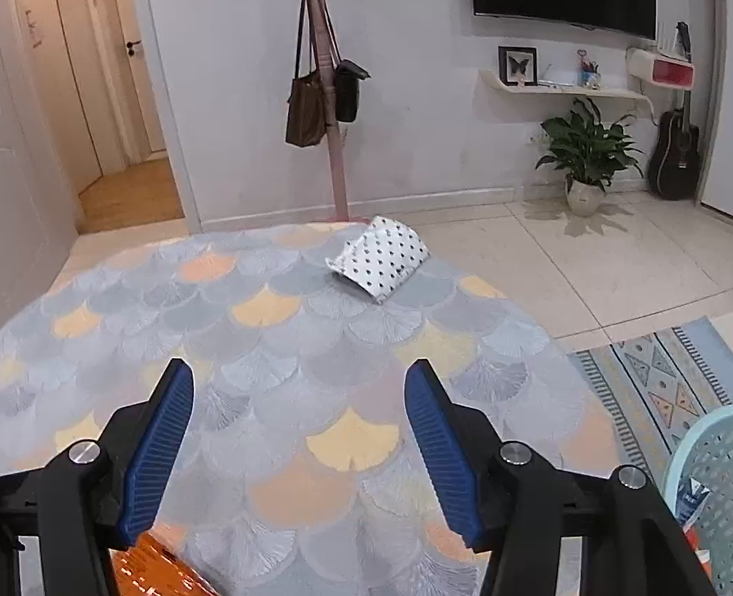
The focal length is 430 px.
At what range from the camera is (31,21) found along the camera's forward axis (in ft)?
5.44

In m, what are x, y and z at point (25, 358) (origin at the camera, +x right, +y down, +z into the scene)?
(-0.320, 0.066, 0.308)

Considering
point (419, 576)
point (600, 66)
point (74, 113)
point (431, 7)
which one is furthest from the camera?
point (74, 113)

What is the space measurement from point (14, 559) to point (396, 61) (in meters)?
1.81

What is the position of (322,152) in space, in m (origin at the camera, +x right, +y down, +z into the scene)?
(-0.180, -0.620, 1.738)

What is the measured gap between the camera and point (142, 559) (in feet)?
0.60

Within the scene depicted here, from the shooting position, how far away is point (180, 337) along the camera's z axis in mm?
331

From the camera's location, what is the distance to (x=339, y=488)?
0.23 m

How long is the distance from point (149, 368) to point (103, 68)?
319.1 centimetres

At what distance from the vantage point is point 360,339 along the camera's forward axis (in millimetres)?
325

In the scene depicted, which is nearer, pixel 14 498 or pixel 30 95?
pixel 14 498

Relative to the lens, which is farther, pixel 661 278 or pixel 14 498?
pixel 661 278

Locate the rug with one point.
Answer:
(663, 384)

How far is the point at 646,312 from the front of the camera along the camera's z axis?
135.1 centimetres

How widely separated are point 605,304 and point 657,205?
1.08 meters

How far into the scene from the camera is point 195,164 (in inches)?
66.49

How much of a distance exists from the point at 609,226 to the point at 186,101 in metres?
2.00

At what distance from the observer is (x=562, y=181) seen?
1956mm
